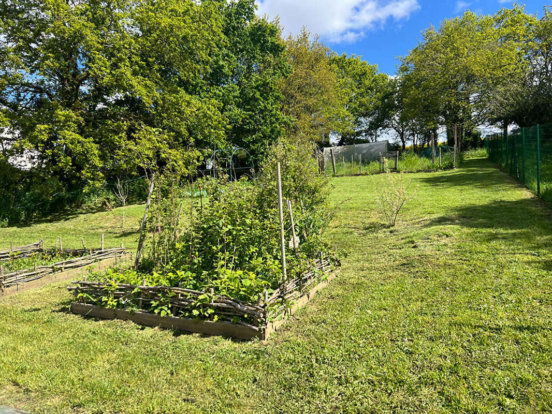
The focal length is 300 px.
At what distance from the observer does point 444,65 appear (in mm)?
23453

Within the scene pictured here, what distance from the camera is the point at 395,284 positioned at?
402cm

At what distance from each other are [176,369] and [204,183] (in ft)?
8.49

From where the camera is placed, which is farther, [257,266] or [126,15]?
[126,15]

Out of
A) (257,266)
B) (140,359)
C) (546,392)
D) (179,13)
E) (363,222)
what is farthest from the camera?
(179,13)

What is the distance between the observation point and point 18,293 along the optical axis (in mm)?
5012

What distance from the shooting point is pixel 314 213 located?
509cm

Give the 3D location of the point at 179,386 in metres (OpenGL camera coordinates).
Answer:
(-0.78, -1.45, -2.45)

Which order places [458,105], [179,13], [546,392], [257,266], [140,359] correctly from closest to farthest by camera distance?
[546,392] < [140,359] < [257,266] < [179,13] < [458,105]

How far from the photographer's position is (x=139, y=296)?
3.72 metres

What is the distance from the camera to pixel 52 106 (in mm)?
13266

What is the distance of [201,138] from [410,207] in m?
13.3

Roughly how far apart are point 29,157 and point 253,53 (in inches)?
585

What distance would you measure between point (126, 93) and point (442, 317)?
17.4 m

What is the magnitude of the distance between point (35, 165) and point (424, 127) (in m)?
33.2

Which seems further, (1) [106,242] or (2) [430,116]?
(2) [430,116]

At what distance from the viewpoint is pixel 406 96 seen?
28.5 metres

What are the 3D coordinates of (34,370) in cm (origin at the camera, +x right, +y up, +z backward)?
(-217, -148, -275)

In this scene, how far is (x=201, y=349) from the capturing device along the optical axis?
2979mm

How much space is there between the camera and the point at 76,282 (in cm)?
411

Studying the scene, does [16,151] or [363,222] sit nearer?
[363,222]

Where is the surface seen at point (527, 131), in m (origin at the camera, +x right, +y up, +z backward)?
(7.15, 2.14, -8.65)

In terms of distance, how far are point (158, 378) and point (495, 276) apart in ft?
12.9
